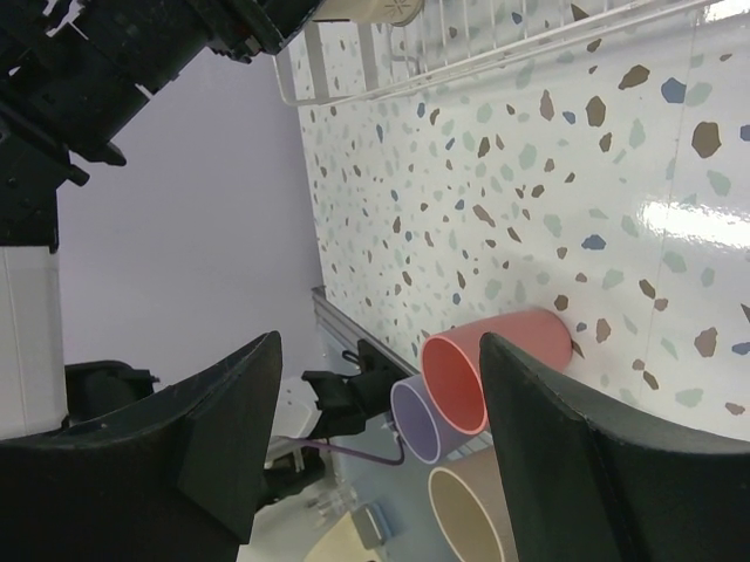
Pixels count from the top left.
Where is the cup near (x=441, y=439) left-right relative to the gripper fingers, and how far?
Right by 4.9 centimeters.

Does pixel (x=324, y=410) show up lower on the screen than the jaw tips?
Yes.

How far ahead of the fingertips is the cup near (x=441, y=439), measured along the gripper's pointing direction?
6.8 centimeters.

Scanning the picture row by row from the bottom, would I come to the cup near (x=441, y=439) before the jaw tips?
Yes.

